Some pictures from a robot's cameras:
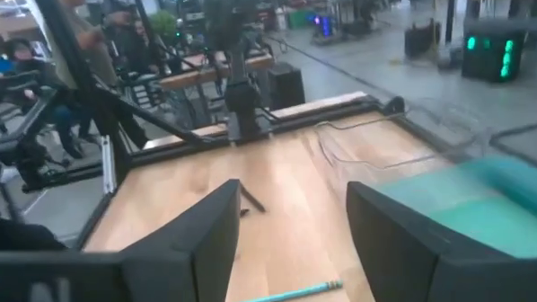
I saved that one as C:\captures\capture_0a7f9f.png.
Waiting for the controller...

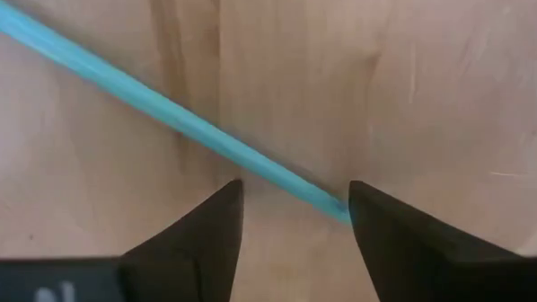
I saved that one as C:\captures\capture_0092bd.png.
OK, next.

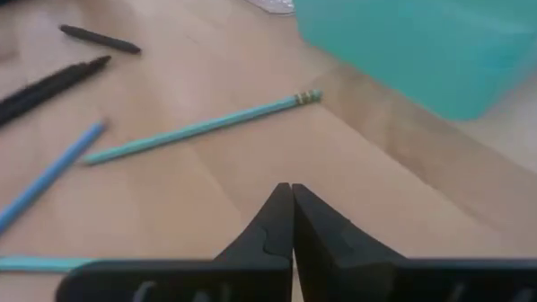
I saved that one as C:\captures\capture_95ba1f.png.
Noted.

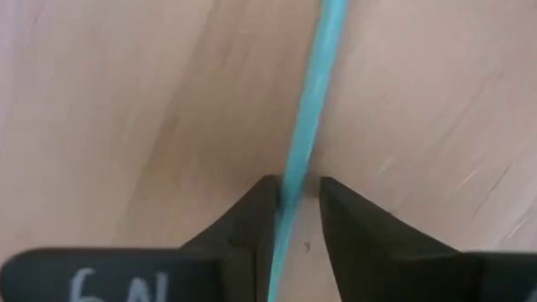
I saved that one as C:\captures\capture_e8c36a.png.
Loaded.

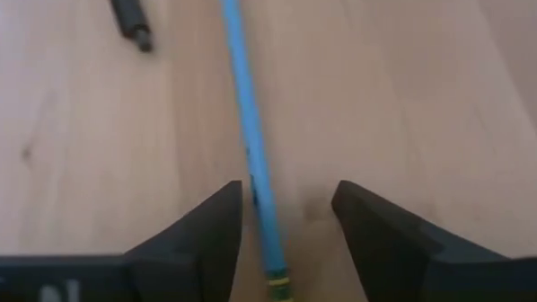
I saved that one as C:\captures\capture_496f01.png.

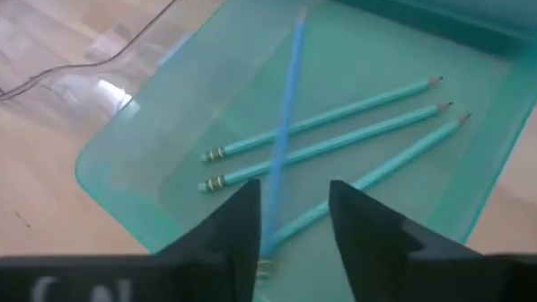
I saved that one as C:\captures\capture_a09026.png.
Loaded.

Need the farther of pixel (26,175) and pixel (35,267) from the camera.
Pixel (26,175)
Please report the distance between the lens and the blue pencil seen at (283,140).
Roughly 22.5 cm
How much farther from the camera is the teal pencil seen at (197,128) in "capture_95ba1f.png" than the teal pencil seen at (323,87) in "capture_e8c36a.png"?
12.1 cm
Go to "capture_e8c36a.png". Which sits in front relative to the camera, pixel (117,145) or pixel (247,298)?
Pixel (247,298)
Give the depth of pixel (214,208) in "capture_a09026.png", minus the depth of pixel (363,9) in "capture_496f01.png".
9.7 cm
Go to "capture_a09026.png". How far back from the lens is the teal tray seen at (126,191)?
Roughly 23.1 cm
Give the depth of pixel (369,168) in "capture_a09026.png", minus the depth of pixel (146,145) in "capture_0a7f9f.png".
-65.4 cm
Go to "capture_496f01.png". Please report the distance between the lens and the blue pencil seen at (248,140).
Roughly 10.3 cm
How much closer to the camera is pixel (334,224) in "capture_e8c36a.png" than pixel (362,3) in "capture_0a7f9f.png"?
473.9 cm
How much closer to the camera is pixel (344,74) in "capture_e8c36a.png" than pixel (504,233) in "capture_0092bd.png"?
2.9 cm
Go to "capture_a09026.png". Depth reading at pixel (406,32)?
Roughly 24.6 cm
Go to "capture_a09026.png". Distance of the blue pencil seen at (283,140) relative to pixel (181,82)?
Roughly 11.7 cm
